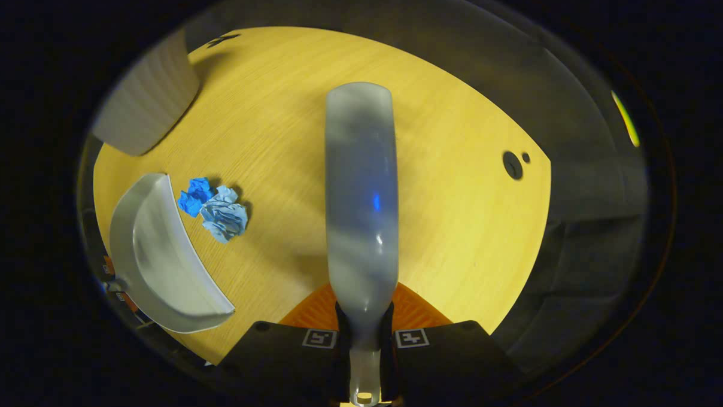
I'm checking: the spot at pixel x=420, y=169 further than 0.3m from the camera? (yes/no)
no

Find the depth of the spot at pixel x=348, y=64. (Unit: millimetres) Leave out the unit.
205

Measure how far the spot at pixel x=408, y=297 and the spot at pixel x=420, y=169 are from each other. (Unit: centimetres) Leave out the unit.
14.6

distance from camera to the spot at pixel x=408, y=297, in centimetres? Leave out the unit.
9.9

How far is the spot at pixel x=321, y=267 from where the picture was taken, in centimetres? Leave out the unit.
17.0

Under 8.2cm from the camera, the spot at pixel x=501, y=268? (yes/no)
no

